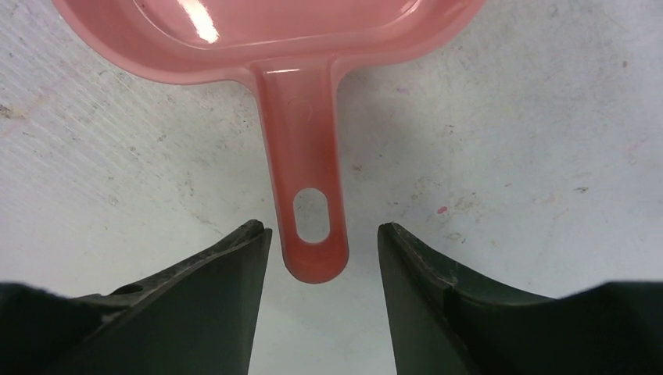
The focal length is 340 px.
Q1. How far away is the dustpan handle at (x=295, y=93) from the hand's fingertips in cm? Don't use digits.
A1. six centimetres

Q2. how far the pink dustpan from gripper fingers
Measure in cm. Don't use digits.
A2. eight centimetres

